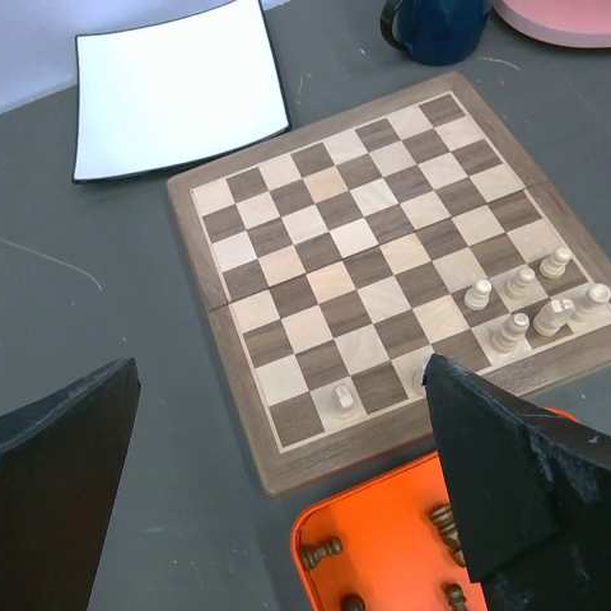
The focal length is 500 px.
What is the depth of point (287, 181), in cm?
42.8
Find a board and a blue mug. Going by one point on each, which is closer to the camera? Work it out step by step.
Board: pixel (339, 238), depth ~ 39.6 cm
Blue mug: pixel (438, 31), depth ~ 45.7 cm
Comparison: 39.6 < 45.7
Closer: board
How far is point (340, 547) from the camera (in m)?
0.317
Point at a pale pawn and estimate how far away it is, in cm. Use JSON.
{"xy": [556, 311], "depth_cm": 31.1}
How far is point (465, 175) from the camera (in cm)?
40.4
